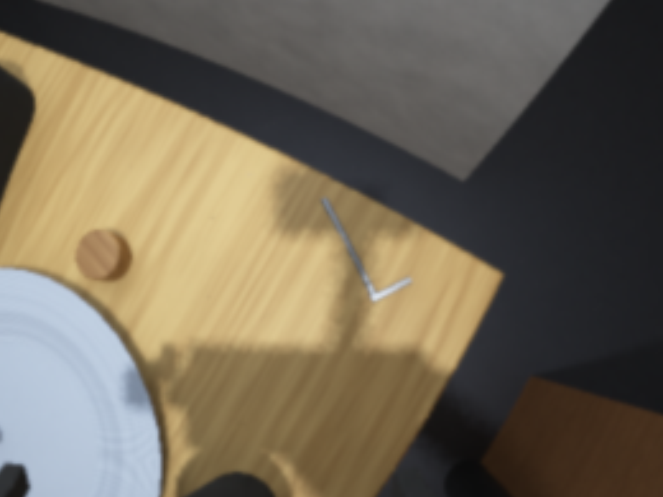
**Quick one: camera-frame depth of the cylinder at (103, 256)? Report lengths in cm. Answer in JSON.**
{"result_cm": 28.0}

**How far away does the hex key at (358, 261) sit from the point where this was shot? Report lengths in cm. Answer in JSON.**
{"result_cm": 29.4}

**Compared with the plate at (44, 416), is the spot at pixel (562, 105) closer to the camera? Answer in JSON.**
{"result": false}

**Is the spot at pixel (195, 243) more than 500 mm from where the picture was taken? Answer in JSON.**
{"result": false}

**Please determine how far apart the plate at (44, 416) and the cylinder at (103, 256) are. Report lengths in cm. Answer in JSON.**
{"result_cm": 11.7}

